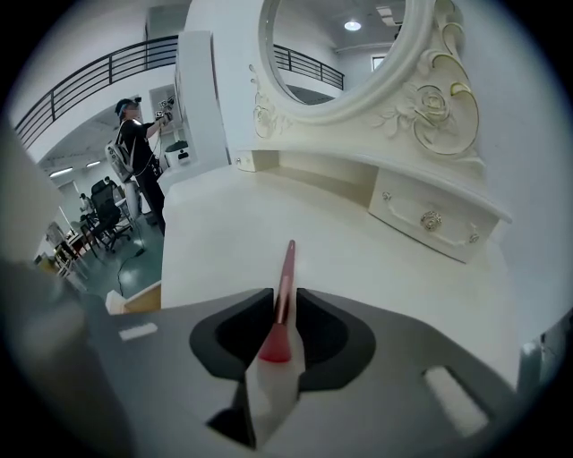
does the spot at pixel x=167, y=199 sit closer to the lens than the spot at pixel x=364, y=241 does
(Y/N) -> N
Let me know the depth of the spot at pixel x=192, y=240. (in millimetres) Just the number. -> 212
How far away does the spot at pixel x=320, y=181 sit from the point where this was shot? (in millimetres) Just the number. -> 357
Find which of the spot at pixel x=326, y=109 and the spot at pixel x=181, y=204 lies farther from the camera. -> spot at pixel x=181, y=204
